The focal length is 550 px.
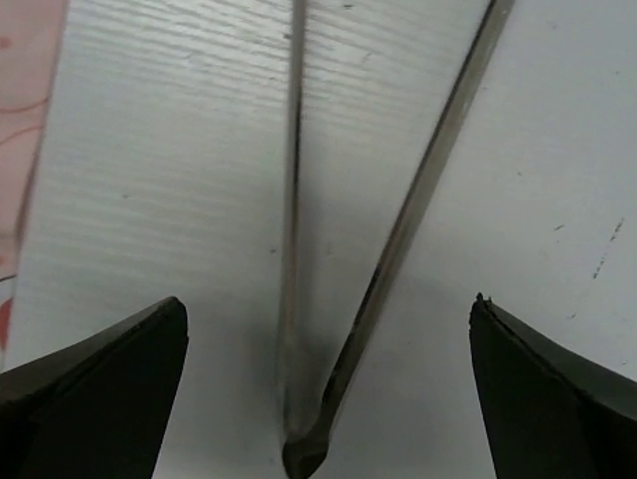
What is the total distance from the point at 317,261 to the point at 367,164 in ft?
0.130

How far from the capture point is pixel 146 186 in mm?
191

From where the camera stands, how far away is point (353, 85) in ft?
0.621

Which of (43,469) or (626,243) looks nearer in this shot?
(43,469)

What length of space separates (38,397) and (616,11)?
21.2 cm

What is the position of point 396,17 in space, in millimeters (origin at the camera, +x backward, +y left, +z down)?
(-186, -27, -76)

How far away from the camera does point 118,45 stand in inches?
7.17

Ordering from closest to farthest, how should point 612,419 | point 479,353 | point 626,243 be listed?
point 612,419 < point 479,353 < point 626,243

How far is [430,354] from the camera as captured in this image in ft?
0.689

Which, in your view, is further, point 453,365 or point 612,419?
point 453,365

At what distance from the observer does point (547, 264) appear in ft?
0.675

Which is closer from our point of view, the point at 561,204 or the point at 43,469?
the point at 43,469

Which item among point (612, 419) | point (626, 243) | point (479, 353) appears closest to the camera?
point (612, 419)

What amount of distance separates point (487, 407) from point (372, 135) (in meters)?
0.103

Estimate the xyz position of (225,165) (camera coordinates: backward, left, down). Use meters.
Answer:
(-0.192, 0.032, -0.025)

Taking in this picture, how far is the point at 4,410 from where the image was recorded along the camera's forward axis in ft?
0.249

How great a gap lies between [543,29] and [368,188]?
84 mm

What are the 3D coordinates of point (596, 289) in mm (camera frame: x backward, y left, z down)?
(-209, -111, 20)

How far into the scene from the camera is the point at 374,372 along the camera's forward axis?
8.27 inches

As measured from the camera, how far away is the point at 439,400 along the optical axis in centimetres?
21.4

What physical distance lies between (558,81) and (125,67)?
0.151m

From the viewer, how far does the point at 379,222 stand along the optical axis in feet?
0.652

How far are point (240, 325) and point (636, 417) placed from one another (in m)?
0.152
